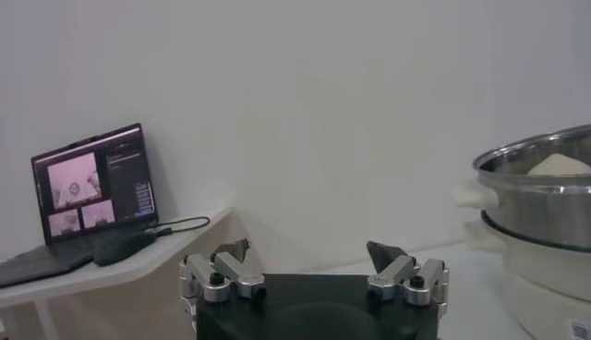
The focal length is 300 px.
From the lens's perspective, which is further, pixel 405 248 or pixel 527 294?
pixel 405 248

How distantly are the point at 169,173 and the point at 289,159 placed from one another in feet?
1.06

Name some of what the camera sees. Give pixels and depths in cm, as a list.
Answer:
- laptop (93,188): 79.3 cm

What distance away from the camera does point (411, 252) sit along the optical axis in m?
0.69

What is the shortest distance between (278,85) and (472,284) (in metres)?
0.56

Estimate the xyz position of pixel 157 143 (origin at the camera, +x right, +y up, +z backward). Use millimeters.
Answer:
(-364, 72, -789)

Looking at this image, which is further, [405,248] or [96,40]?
[96,40]

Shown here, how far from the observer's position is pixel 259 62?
2.337ft

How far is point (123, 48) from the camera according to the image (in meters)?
0.78

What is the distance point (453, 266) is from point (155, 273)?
2.398 ft

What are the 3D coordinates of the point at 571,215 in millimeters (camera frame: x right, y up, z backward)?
(260, -42, -285)

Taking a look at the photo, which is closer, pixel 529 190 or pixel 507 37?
pixel 529 190

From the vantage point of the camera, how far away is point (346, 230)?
71.5cm

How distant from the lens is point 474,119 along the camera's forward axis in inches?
25.04

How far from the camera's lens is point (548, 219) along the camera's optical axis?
0.30m

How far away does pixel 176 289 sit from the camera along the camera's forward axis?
80.9 centimetres

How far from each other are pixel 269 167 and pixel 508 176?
503 millimetres

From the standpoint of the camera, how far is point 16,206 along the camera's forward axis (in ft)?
2.96
